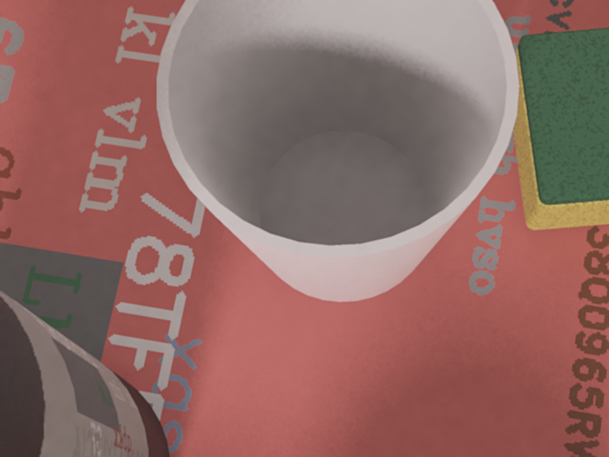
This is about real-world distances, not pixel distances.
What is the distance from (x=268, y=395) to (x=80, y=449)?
0.128 meters

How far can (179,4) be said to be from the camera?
1.339 feet

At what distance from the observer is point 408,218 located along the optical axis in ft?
1.234

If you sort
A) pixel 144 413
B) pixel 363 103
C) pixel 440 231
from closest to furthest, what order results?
pixel 440 231
pixel 144 413
pixel 363 103

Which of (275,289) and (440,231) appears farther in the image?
(275,289)

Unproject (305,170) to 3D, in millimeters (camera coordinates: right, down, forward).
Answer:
(0, -20, 383)

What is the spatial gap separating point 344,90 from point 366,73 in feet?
0.046

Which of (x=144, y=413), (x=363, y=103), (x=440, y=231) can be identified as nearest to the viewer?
(x=440, y=231)

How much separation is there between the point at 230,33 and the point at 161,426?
0.446ft

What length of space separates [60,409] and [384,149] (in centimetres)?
18.6

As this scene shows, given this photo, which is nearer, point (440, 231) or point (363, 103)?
point (440, 231)

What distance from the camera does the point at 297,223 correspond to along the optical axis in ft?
1.239

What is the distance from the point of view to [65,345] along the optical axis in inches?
10.39

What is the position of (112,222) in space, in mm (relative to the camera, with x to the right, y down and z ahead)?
(-68, -2, 385)

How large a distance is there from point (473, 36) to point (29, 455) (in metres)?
0.159

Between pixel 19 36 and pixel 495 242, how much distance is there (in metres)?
0.191

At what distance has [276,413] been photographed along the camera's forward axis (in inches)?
14.32

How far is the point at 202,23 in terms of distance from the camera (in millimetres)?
291

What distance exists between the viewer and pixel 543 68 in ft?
1.167

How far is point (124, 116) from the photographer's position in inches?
15.61

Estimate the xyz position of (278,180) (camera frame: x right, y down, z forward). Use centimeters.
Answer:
(-0.9, -1.7, 38.2)

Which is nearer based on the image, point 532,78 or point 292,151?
point 532,78

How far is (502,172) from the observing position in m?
0.383
